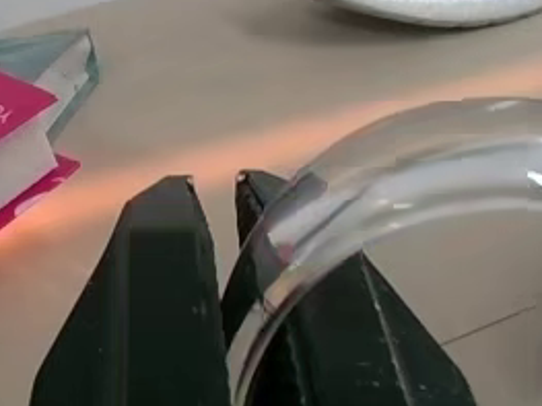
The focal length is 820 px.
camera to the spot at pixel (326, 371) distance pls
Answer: Somewhere near 6.7 centimetres.
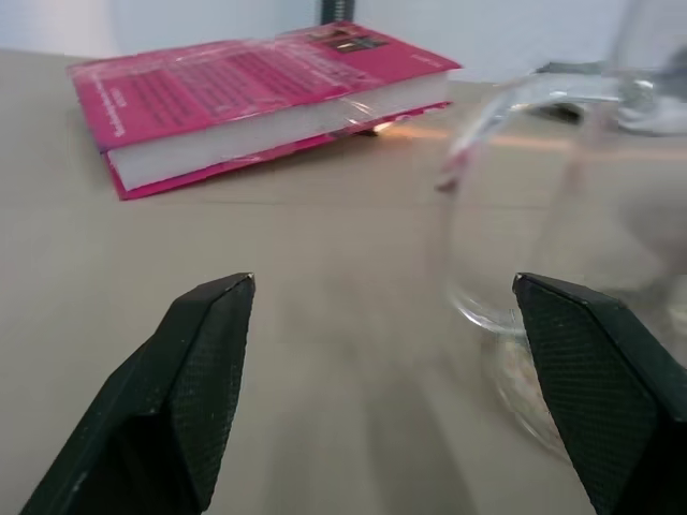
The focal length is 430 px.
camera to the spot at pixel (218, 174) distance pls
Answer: Somewhere near 26.0 centimetres.
